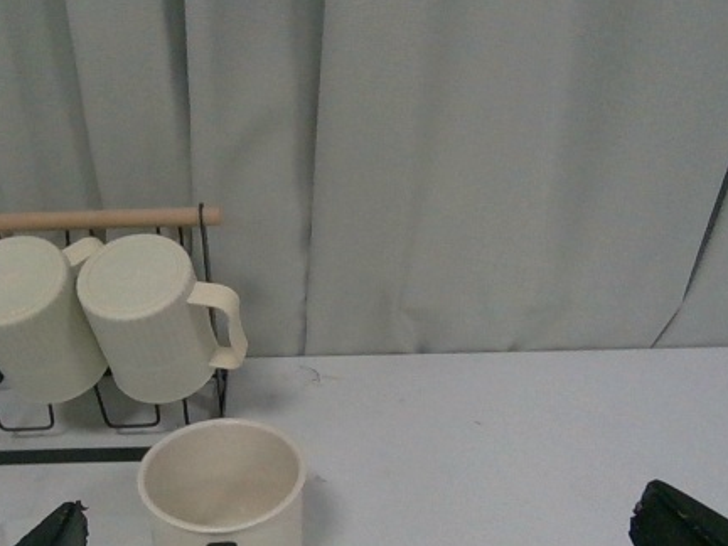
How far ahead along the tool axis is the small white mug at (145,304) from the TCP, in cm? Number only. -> 29.5
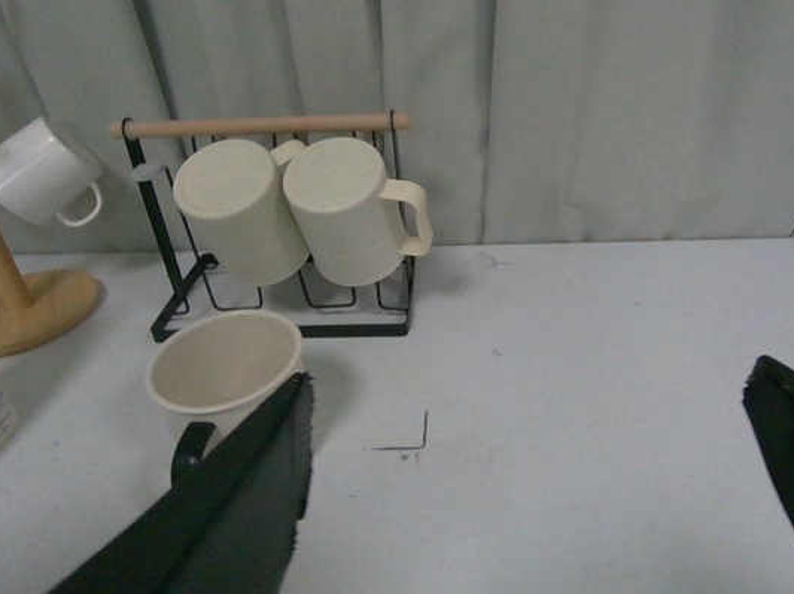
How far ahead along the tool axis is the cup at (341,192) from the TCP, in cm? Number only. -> 30.1
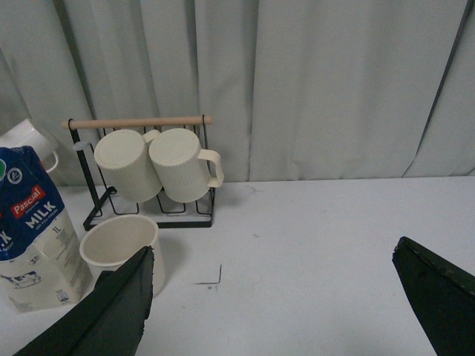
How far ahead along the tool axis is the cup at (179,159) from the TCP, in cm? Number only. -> 29.6
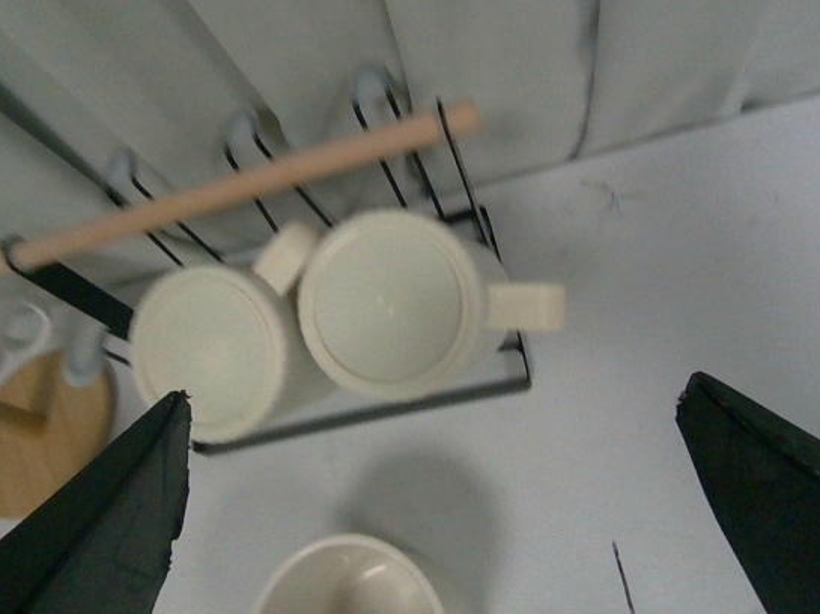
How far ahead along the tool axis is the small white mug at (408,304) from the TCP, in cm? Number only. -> 10.9
